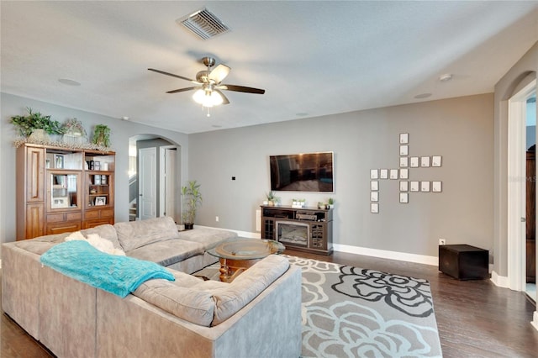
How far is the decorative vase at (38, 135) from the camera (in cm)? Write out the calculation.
Edge pixels: (28, 137), (49, 137)
Actual size ≈ 33.2 cm
Apparent size = 49 − 28 = 21 px
Focal length ≈ 240 px
Distance = focal length × actual size / apparent size = 240 × 33.2 / 21 = 379.4 cm
